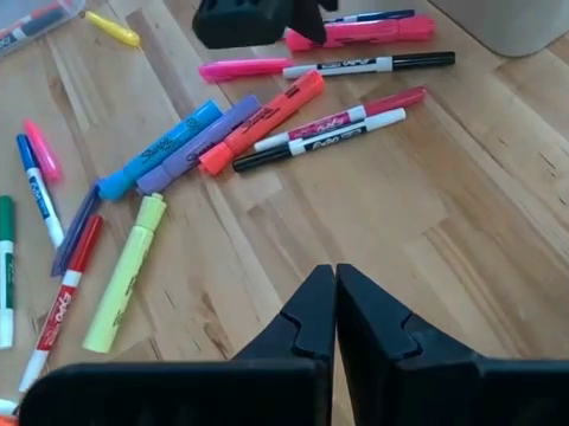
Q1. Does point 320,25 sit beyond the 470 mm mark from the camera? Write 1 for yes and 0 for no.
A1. 0

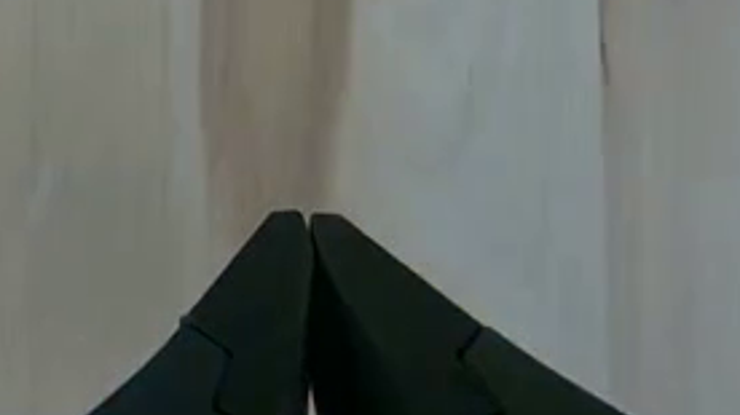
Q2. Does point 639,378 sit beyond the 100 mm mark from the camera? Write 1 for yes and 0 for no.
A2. 1

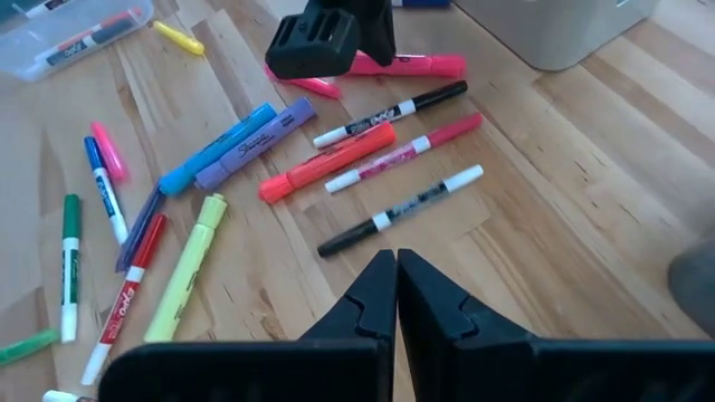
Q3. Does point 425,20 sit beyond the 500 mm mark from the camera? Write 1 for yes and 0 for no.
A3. 0

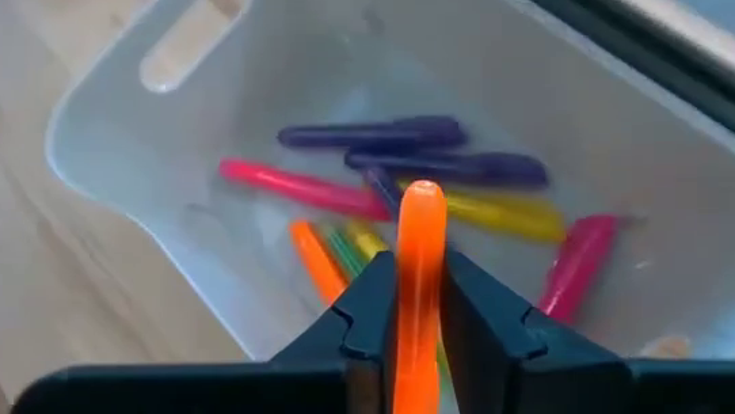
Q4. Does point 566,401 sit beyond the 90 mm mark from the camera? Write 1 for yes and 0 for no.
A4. 0

